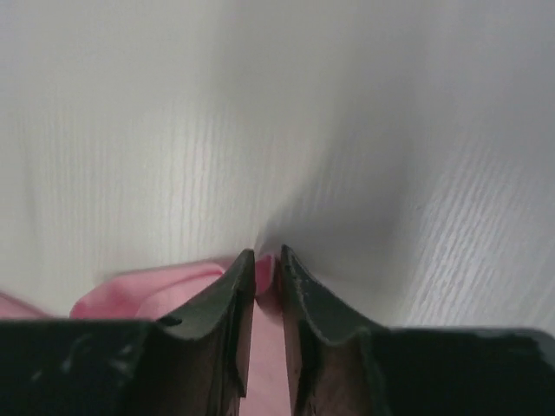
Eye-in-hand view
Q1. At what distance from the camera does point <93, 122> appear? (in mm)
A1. The depth is 168 millimeters.

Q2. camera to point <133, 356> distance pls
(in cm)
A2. Approximately 3.2 centimeters.

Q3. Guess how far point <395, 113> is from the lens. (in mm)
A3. Its depth is about 125 millimeters.

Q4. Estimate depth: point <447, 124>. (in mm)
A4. The depth is 121 millimeters.

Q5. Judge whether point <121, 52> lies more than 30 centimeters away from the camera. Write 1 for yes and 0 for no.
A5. 0

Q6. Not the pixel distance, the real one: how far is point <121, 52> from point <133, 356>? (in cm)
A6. Looks like 15.9 centimeters.

